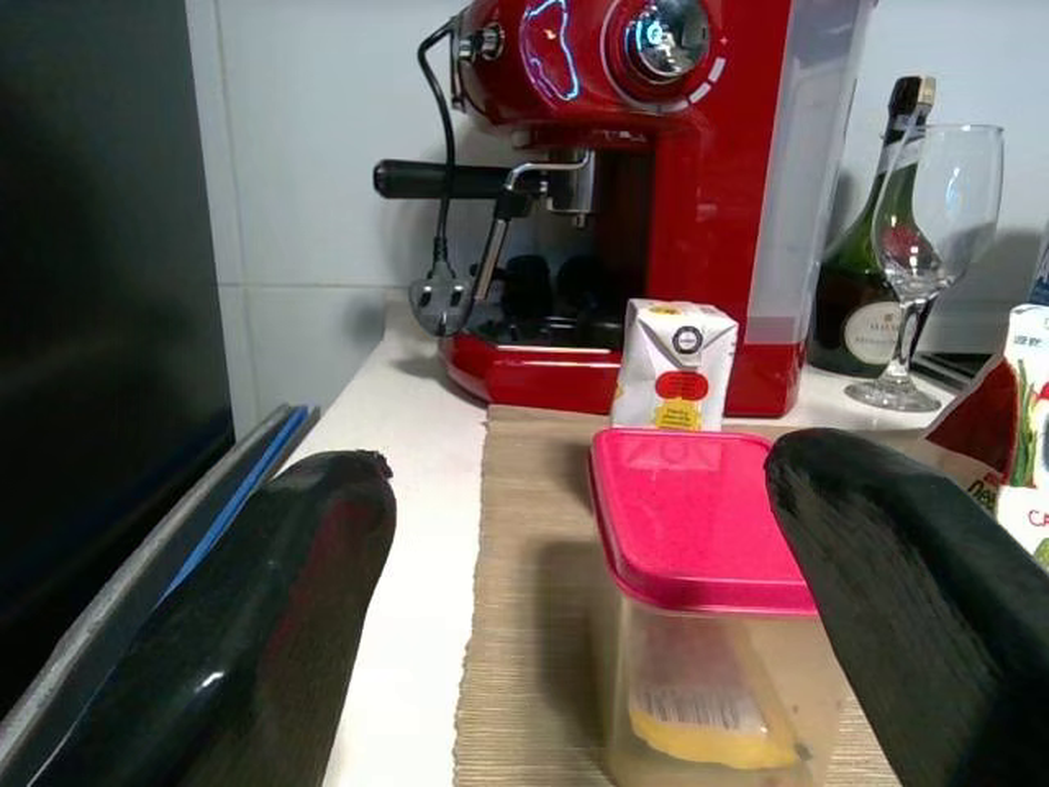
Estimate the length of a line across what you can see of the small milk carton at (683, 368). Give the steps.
Actual size ≈ 4.5 cm
Edge pixels: (622, 359), (729, 376)
Size in pixels = √((729 - 622)² + (376 - 359)²) = 108 px
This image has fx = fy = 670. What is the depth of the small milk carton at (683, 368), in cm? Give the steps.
Depth = focal length · actual size / size in pixels = 670 · 4.5 / 108 = 27.9 cm
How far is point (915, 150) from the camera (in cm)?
51.0
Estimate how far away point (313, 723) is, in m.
0.072
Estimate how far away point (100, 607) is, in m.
0.326
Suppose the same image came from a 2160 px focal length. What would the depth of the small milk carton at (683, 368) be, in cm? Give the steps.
Depth = focal length · actual size / size in pixels = 2160 · 4.5 / 108 = 90.0 cm
